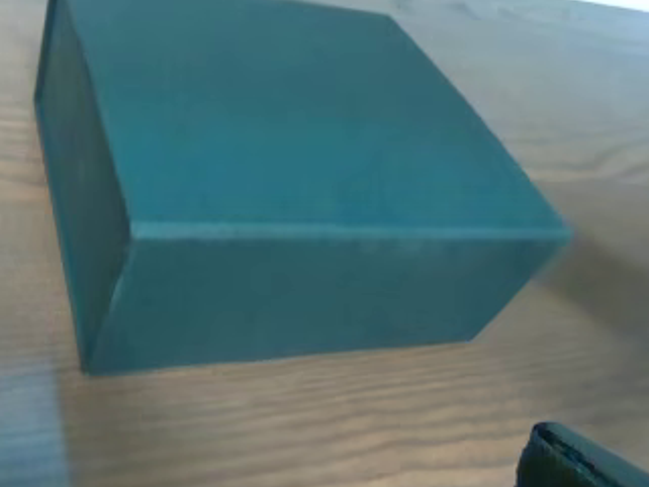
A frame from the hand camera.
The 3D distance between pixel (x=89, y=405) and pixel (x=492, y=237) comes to 18 centimeters.
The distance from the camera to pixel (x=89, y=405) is 24 centimeters.
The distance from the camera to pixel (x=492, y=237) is 28 centimeters.
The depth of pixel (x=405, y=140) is 30 centimeters.
